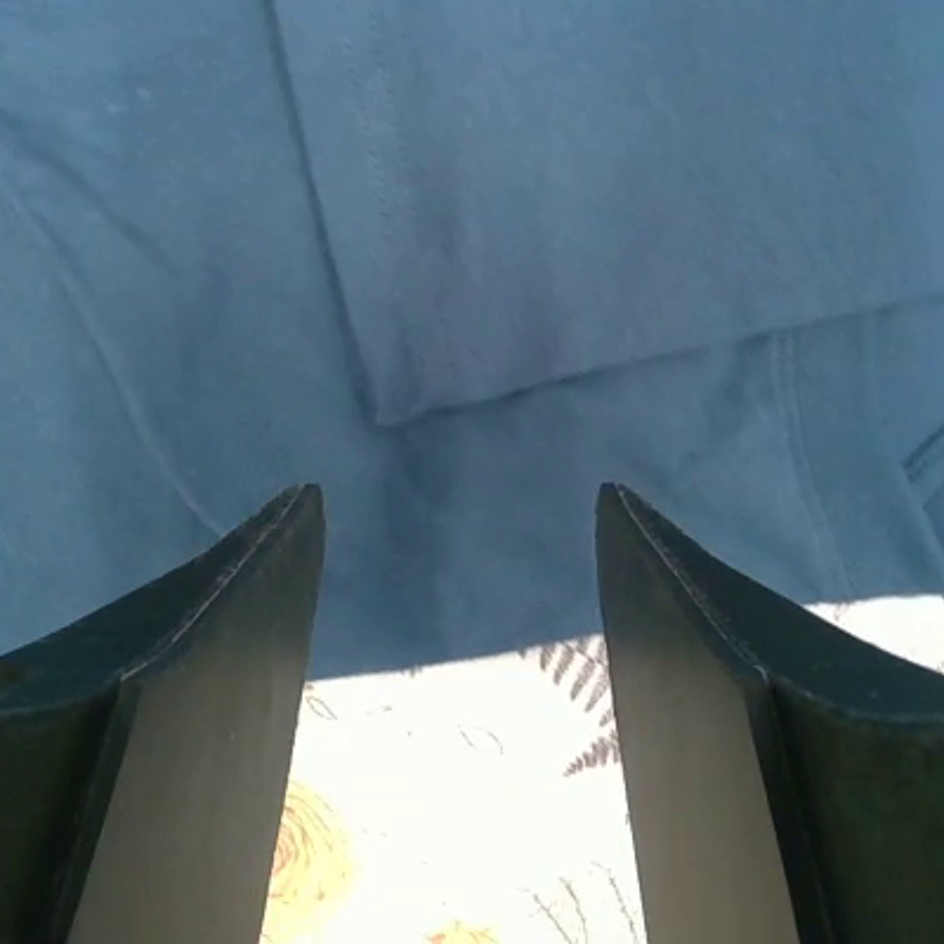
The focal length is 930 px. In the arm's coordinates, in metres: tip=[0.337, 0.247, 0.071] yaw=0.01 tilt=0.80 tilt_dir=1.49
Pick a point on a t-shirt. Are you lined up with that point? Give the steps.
T-shirt: pixel (451, 171)
Where the gripper would land, going straight down: (438, 458)
Offset right in the picture ≈ 0.003 m
Offset up in the picture ≈ 0.061 m
Picture right, in the arm's axes = (cos(yaw), sin(yaw)) = (cos(0.01), sin(0.01)) = (1.000, 0.010)
Picture up, in the arm's axes = (-sin(yaw), cos(yaw)) = (-0.010, 1.000)
Move = offset right · picture right + offset up · picture up = 0.003 · (1.000, 0.010) + 0.061 · (-0.010, 1.000) = (0.002, 0.061) m
Target = tip + move = (0.337, 0.247) + (0.002, 0.061) = (0.339, 0.308) m
Length of the move = √(0.002² + 0.061²) = 0.061 m
Lined up (within 0.02 m)? 0.061 ≥ 0.02, so no
